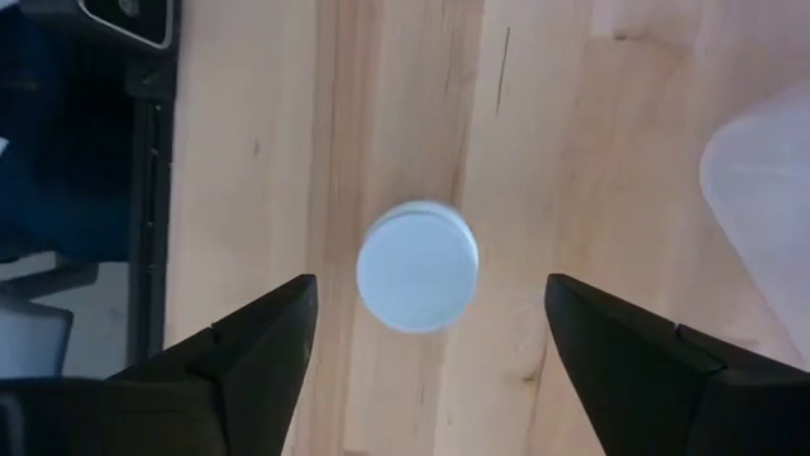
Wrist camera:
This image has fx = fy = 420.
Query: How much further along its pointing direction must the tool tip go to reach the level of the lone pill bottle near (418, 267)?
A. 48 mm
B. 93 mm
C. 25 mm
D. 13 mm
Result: D
